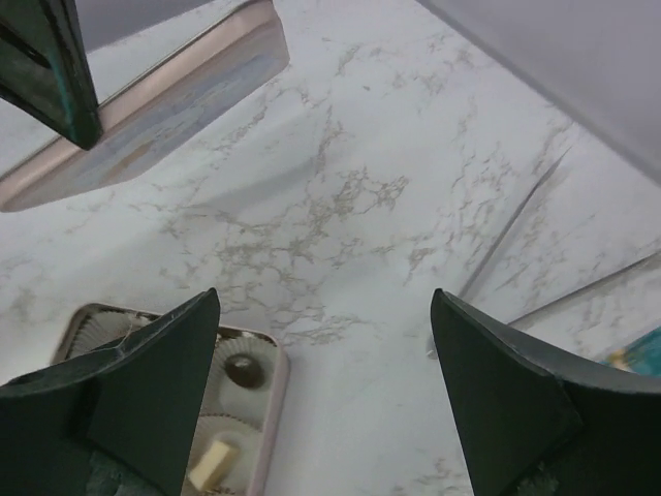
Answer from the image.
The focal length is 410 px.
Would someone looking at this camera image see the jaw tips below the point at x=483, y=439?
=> no
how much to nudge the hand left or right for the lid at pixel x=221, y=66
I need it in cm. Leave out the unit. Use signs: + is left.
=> 5.2
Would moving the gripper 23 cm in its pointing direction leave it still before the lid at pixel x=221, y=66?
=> no
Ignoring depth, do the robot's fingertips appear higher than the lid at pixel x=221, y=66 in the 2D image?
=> no
